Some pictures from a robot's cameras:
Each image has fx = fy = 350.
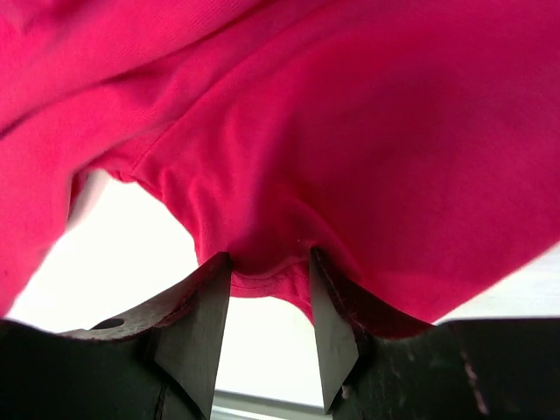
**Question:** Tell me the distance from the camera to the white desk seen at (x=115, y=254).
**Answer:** Approximately 21.4 centimeters.

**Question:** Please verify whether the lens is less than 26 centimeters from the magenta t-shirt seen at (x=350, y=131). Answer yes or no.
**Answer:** Yes

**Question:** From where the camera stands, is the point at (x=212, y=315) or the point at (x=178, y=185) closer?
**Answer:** Pretty sure it's the point at (x=212, y=315).

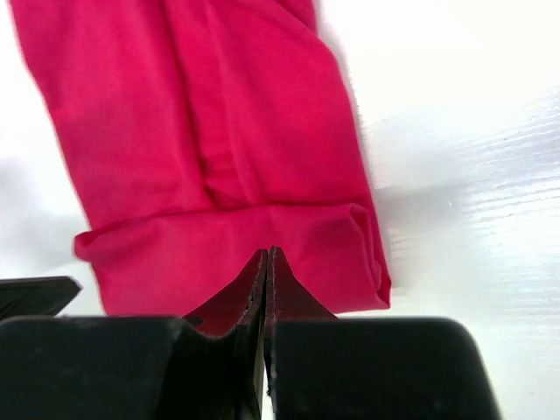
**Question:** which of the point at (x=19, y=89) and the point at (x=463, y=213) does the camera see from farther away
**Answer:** My answer is the point at (x=19, y=89).

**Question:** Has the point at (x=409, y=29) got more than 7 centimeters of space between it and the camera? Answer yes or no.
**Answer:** Yes

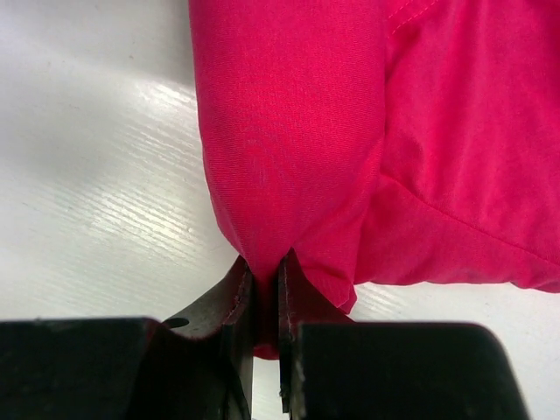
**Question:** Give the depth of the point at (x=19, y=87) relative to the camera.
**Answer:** Looks like 16.2 centimeters.

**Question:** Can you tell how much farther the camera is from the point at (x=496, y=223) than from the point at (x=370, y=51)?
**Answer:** It's 2.4 centimeters deeper.

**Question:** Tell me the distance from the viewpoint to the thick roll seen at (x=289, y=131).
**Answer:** The thick roll seen at (x=289, y=131) sits about 14.0 centimeters away.

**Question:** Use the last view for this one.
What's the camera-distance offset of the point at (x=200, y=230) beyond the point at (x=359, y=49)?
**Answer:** Depth difference is 3.1 centimeters.

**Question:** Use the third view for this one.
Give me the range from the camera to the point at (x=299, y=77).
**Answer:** Roughly 14.1 centimeters from the viewpoint.

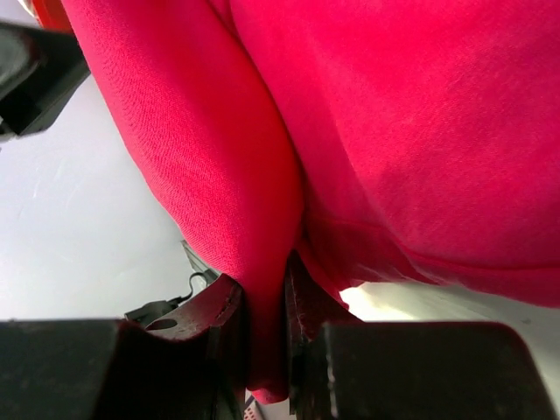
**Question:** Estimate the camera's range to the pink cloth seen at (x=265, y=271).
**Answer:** Maybe 11.5 centimeters.

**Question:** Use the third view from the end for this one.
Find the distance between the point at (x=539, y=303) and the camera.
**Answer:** 17.7 centimeters or so.

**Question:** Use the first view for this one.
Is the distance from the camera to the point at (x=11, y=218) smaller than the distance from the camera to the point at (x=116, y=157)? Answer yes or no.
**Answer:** No

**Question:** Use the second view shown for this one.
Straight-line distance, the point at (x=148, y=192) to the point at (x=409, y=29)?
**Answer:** Around 19.1 centimeters.

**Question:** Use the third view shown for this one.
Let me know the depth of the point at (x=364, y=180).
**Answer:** About 16.0 centimeters.

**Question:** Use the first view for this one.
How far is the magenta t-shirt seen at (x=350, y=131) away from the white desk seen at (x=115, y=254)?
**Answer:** About 16.6 centimeters, straight-line.

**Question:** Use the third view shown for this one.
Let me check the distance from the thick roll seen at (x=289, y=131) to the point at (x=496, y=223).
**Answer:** Straight line: 11.8 centimeters.

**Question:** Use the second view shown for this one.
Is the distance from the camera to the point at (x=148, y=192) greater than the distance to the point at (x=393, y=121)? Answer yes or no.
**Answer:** Yes

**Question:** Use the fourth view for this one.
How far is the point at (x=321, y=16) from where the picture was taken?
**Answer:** It's 10.9 centimeters away.

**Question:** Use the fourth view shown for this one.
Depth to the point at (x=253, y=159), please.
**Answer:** The depth is 12.2 centimeters.

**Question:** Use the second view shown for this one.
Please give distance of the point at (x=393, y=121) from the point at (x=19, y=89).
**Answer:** About 28.7 centimeters apart.

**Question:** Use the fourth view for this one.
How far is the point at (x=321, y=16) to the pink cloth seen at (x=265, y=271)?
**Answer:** About 8.4 centimeters apart.

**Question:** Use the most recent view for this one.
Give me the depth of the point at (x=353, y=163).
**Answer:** I'd estimate 11.8 centimeters.

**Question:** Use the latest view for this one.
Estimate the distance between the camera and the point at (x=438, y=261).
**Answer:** Close to 10.3 centimeters.

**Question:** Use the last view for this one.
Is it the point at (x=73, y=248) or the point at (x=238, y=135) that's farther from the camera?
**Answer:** the point at (x=73, y=248)

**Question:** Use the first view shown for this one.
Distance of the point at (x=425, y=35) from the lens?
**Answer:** Approximately 10.1 centimeters.

